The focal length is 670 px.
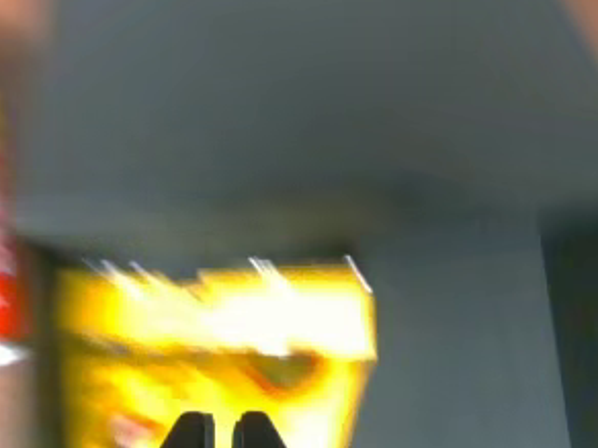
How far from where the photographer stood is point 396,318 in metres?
0.283

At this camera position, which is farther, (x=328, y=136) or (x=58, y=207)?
(x=328, y=136)

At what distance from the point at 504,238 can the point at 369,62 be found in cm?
10.0

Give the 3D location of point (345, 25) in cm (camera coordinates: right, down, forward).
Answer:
(1.7, -7.7, 25.9)

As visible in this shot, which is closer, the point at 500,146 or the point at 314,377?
the point at 500,146

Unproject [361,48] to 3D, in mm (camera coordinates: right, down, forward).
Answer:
(23, -66, 252)

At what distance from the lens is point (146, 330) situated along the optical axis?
10.04 inches

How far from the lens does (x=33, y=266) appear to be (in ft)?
0.707

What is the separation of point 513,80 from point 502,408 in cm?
13.1

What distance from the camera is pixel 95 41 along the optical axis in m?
0.248

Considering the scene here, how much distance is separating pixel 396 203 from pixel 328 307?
63 millimetres

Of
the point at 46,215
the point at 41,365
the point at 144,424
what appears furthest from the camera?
the point at 144,424

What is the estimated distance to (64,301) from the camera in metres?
0.249

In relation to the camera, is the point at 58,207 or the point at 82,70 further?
the point at 82,70

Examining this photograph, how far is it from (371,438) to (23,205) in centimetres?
16.5

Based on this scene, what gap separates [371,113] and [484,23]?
2.66 inches

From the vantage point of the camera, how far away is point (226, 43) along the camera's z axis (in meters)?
0.250

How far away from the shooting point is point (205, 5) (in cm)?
26.4

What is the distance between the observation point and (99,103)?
0.749ft

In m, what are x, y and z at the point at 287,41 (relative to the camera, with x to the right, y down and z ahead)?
(-0.005, -0.069, 0.252)

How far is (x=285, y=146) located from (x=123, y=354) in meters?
0.104

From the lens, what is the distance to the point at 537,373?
0.285m

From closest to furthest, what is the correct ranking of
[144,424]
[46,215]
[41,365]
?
[46,215], [41,365], [144,424]
